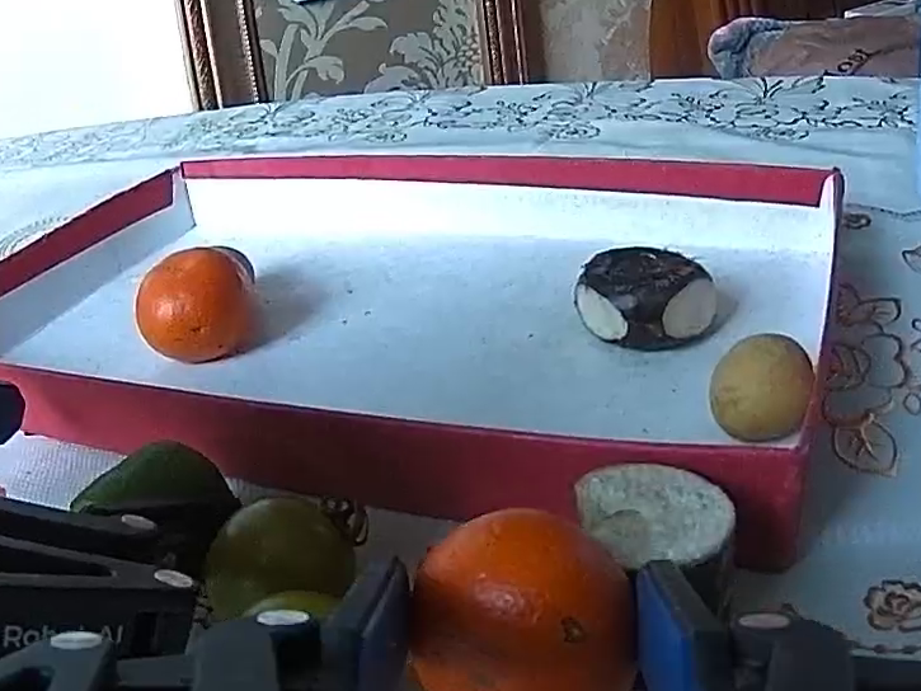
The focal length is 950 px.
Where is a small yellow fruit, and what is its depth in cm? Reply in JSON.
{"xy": [764, 382], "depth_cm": 24.3}
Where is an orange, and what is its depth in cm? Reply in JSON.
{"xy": [524, 611], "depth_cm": 12.7}
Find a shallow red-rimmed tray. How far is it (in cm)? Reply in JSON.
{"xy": [424, 371], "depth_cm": 30.6}
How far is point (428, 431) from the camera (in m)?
0.22
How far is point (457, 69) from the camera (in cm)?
112.3
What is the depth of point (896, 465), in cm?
24.0
